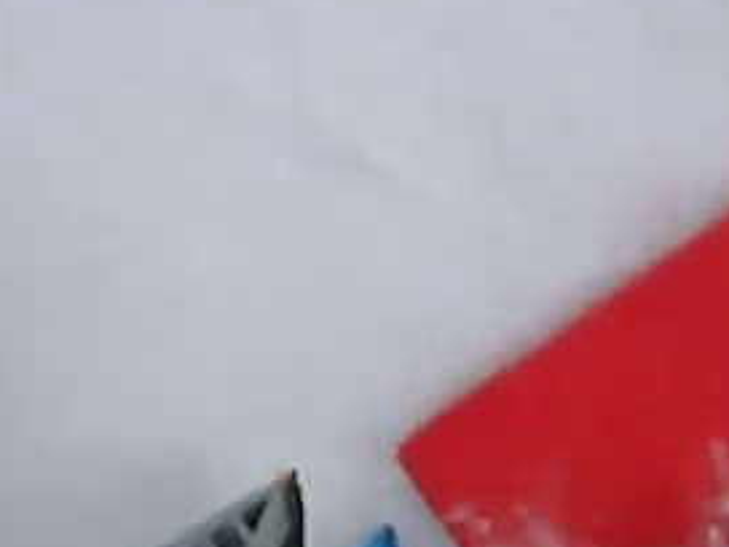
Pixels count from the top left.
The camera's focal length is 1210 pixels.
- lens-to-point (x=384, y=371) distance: 16.2 cm
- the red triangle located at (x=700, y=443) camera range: 15.3 cm
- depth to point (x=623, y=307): 15.2 cm
